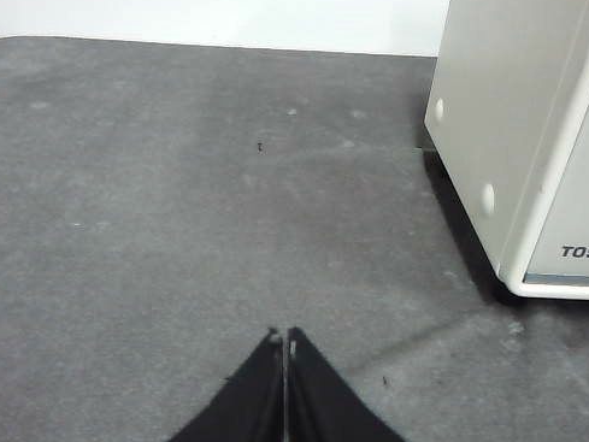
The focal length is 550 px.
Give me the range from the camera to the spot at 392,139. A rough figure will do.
Around 49 centimetres
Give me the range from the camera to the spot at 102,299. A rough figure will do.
Around 30 centimetres
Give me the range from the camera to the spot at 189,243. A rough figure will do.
Around 34 centimetres
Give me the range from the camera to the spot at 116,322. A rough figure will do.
Around 28 centimetres
